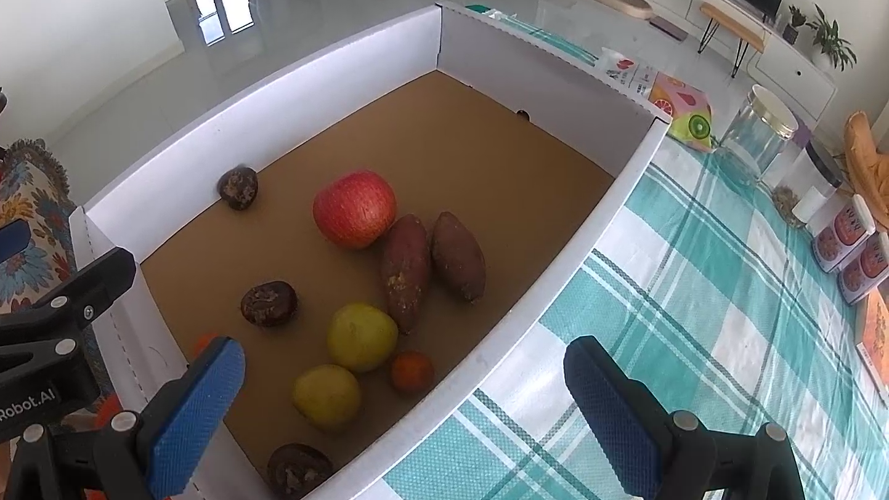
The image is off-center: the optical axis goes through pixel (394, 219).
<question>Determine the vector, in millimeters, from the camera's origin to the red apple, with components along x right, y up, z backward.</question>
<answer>(-36, 16, -285)</answer>
